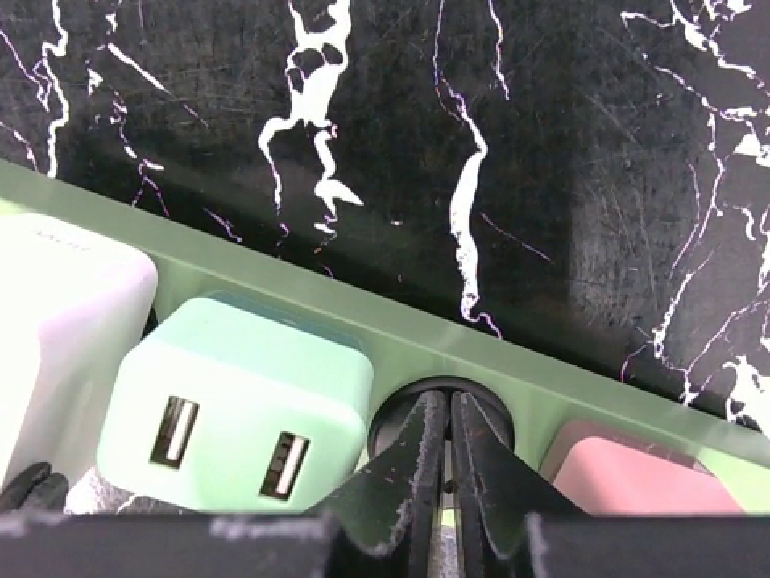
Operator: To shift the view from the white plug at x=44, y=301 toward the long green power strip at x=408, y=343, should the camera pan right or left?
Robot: right
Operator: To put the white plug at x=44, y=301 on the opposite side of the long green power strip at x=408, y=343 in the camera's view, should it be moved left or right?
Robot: right
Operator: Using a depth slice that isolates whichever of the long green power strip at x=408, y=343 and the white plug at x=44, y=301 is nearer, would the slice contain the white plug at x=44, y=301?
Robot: yes
